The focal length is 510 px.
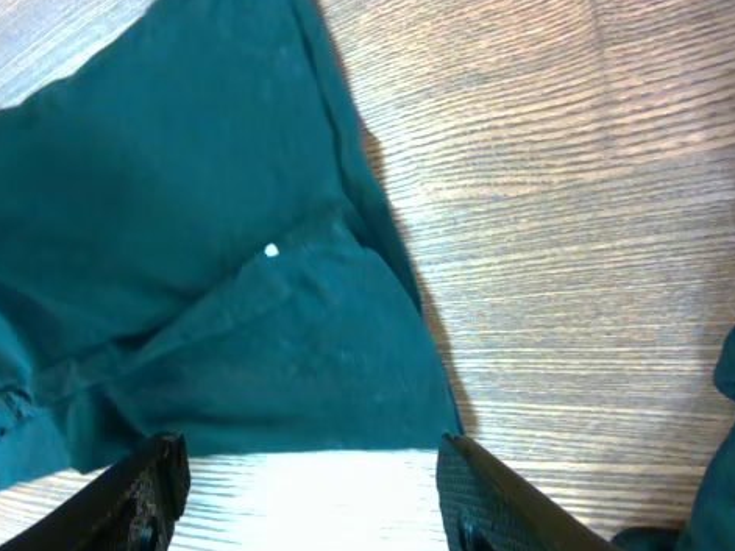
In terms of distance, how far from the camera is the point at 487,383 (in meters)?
0.24

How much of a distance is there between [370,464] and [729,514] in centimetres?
15.0

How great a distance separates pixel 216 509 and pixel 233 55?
0.924 feet

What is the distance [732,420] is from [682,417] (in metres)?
0.01

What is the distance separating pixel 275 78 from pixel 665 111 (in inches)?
6.67

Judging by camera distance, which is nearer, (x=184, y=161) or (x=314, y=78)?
(x=314, y=78)

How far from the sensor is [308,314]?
266mm

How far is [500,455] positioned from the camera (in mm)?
243

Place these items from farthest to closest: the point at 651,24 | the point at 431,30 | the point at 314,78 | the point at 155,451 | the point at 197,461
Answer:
the point at 197,461, the point at 314,78, the point at 431,30, the point at 651,24, the point at 155,451

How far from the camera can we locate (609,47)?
198mm

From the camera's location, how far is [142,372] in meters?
0.33

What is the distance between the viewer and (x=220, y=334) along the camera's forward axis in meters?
0.29

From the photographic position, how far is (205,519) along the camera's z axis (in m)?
0.33

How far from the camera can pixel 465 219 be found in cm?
23.0

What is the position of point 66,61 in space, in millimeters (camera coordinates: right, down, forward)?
(-198, -141, 310)

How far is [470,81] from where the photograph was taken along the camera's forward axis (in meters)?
0.22

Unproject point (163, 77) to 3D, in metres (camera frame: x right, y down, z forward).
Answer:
(-0.116, -0.113, 0.275)

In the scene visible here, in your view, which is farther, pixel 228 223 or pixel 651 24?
pixel 228 223

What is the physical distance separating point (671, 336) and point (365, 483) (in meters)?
0.16

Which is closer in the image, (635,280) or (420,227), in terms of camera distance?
(635,280)

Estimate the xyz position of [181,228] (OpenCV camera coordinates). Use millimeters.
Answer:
(-111, -28, 292)

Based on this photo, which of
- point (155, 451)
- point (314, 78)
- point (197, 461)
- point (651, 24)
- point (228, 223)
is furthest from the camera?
point (197, 461)

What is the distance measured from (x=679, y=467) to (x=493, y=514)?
0.18 metres
